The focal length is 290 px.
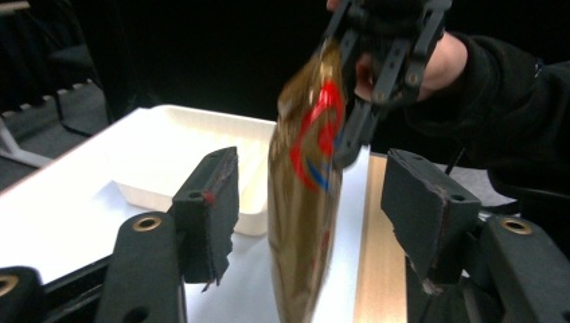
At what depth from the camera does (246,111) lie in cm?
110.9

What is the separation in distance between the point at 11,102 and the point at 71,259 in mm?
2190

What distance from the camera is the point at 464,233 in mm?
77

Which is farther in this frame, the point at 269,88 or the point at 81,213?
the point at 269,88

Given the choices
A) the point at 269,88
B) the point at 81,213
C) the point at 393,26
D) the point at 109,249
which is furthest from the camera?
the point at 269,88

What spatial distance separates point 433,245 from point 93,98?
2518 millimetres

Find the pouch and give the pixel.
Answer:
(304,195)

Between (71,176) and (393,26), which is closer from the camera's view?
(393,26)

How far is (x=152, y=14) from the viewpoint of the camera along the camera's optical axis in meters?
1.089

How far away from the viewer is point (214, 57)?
3.444 feet

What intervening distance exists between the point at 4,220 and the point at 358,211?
0.466 m

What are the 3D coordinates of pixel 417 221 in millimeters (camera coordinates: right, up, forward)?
(40, -18, 87)

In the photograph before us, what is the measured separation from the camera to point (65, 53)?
1.523 m

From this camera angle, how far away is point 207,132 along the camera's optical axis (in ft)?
1.471

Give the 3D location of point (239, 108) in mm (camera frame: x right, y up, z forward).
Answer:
(-173, 204, 1116)

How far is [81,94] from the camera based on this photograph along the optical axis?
7.031 feet

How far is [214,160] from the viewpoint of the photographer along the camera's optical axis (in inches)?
3.62

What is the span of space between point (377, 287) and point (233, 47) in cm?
89.3
